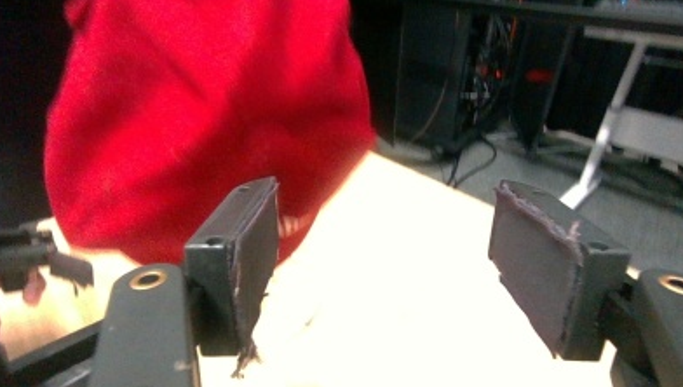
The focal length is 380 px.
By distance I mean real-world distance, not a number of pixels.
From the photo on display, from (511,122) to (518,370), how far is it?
1.996 meters

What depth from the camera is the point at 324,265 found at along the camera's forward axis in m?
0.481

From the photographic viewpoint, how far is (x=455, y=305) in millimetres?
425

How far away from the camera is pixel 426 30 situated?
1534 millimetres

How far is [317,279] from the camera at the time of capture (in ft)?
1.508

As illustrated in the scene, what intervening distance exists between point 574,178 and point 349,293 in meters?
1.678

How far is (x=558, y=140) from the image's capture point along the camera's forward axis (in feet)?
6.643

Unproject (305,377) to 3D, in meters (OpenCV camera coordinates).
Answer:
(-0.034, 0.175, 0.361)

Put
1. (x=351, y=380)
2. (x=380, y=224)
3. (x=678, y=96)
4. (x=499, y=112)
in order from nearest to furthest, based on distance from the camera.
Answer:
(x=351, y=380) → (x=380, y=224) → (x=678, y=96) → (x=499, y=112)

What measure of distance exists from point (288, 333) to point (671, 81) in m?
1.904

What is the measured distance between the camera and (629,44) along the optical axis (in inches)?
64.41

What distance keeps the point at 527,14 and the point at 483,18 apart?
885 mm

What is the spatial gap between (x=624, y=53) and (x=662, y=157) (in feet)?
1.862

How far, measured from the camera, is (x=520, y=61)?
1.876 m

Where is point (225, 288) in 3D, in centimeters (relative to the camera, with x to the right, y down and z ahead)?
(-2.1, 1.7, 7.0)

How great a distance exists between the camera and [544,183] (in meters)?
1.697

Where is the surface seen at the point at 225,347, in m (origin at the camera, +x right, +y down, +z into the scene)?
(-0.022, 0.030, 0.074)

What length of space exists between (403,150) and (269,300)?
1.637 meters

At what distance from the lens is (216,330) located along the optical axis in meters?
0.073

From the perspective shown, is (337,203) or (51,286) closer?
(51,286)

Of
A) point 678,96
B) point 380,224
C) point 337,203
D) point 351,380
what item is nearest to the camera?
point 351,380

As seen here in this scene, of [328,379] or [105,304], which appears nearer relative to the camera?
[328,379]

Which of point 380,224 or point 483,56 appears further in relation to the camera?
point 483,56
